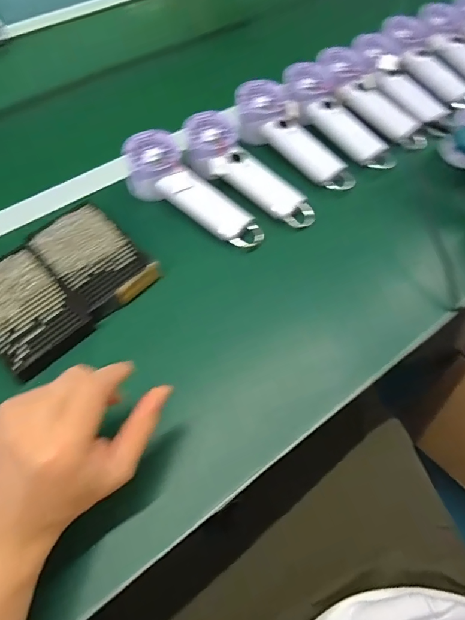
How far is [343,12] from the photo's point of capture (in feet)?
4.149

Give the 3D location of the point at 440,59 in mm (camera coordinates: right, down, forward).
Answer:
(339, -409, 646)

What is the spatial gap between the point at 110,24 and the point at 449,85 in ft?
2.909

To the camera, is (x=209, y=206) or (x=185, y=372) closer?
(x=209, y=206)

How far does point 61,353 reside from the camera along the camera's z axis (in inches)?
16.56

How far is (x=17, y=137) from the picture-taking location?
3.613 ft

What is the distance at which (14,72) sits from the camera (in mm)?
1006

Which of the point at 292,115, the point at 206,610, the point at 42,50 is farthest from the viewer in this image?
the point at 42,50

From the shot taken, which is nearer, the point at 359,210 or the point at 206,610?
the point at 206,610

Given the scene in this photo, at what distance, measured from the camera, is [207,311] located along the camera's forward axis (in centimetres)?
59.7

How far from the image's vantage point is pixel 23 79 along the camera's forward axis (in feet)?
3.375

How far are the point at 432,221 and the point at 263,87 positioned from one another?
30.3 cm

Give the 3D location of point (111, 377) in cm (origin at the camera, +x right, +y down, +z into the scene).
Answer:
(-9.1, 5.0, 31.6)

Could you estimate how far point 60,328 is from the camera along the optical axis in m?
0.431

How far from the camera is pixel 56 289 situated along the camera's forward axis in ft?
1.482

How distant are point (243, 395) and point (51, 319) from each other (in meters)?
0.285

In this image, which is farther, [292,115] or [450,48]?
[450,48]

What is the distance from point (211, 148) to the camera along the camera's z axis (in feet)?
1.641

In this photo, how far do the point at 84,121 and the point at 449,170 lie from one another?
1.016 metres

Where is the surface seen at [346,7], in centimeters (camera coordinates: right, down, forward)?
(36.4, -96.9, 125.8)

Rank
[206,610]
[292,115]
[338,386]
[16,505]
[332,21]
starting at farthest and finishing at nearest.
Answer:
[332,21]
[338,386]
[292,115]
[206,610]
[16,505]

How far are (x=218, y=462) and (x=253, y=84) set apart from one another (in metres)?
0.518

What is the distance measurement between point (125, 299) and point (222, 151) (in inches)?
8.80
